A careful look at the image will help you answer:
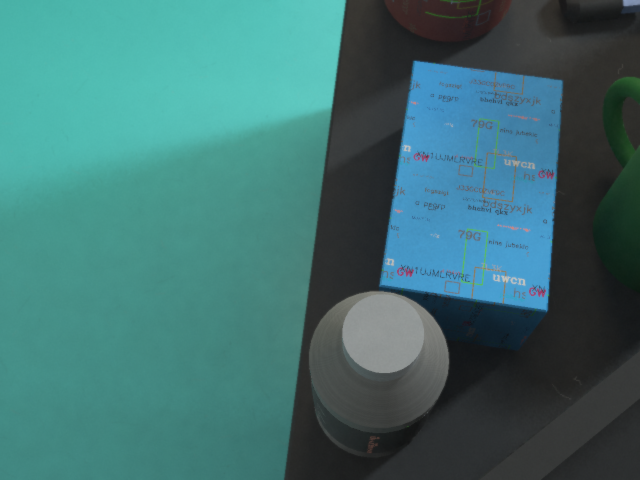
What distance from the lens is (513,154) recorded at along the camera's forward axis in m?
0.39

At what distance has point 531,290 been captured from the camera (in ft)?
1.20

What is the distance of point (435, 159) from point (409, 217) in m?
0.03

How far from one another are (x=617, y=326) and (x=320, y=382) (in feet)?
0.58

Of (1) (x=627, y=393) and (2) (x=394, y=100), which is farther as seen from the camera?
(2) (x=394, y=100)

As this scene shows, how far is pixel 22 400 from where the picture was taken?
1.12 meters

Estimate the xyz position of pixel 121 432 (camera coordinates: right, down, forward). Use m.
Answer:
(-0.262, 0.254, 1.105)

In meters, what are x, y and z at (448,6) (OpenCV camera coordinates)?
(0.070, -0.128, 0.458)

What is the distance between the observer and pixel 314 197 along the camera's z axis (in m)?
1.23

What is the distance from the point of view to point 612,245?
0.42m

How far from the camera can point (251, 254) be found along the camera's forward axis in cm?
119.9

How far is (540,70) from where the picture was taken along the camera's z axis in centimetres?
48.6

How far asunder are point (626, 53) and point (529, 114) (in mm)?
129

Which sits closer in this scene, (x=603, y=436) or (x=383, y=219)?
(x=603, y=436)

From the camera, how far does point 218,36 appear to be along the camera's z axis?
4.412ft

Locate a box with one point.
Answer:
[475, 202]

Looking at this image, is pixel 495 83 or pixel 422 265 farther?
pixel 495 83

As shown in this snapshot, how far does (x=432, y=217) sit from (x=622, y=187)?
9.7 centimetres
